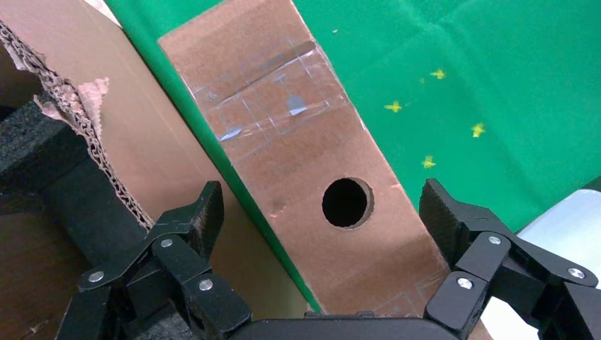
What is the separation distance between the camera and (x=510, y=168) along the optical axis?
1.205 ft

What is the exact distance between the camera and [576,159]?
371 mm

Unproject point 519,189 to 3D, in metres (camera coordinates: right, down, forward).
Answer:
(0.264, 0.019, 0.371)

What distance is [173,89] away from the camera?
1.068ft

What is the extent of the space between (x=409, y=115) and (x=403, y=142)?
0.104 feet

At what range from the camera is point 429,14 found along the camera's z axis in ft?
1.139

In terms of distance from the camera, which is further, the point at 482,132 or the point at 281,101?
the point at 482,132

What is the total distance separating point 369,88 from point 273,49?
0.792ft

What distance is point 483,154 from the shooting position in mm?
364

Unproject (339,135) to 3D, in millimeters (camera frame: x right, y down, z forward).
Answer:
(16, -16, 131)

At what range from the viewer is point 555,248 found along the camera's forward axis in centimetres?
39.5

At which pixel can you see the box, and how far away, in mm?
[312,163], 133 mm

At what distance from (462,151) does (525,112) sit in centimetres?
8.8

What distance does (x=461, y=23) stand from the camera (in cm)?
34.9

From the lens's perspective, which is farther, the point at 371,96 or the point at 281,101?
the point at 371,96

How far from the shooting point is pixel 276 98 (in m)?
0.132
